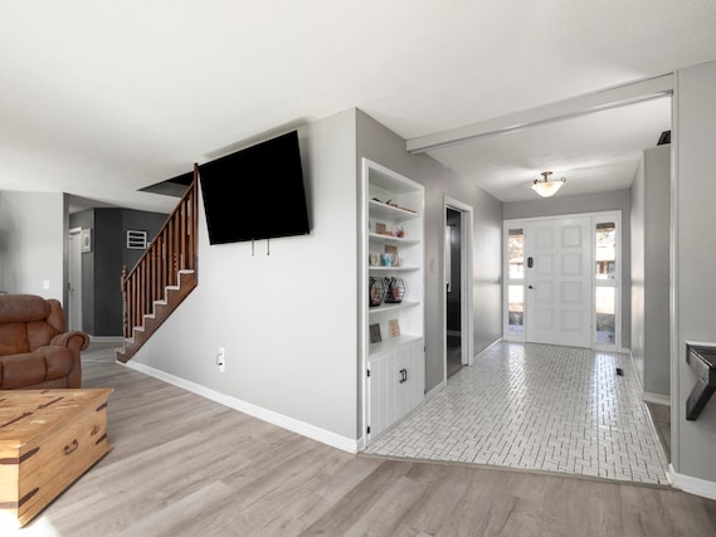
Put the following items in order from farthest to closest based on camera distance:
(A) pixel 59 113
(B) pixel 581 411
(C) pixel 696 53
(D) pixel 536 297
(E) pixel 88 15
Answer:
1. (D) pixel 536 297
2. (B) pixel 581 411
3. (A) pixel 59 113
4. (C) pixel 696 53
5. (E) pixel 88 15

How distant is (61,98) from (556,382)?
4994 millimetres

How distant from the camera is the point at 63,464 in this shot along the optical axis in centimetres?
200

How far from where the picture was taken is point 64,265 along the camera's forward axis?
4.97 meters

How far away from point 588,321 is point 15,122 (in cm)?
696

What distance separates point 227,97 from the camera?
7.77 feet

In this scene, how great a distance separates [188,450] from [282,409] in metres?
0.72

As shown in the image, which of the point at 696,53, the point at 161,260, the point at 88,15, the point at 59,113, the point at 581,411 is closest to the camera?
the point at 88,15

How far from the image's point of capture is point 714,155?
1.98 meters

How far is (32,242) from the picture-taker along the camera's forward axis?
4.87 meters

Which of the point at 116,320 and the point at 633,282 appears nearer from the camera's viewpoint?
the point at 633,282

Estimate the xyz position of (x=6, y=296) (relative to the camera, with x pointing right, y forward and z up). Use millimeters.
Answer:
(-3376, 3404, -267)

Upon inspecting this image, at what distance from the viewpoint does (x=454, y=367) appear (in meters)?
4.56

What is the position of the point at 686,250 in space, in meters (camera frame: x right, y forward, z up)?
(1.82, 2.04, 0.10)

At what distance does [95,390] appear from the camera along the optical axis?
2.43 metres

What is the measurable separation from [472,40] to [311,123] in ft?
4.38

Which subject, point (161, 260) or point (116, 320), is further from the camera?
point (116, 320)

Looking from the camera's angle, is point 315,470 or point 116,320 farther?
point 116,320

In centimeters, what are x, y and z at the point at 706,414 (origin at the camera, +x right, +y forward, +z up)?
(187, 198, -79)

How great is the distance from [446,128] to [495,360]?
329 cm

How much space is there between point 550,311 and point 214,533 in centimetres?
562

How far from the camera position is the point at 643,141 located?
3.28 meters

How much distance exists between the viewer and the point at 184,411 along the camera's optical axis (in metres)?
3.17
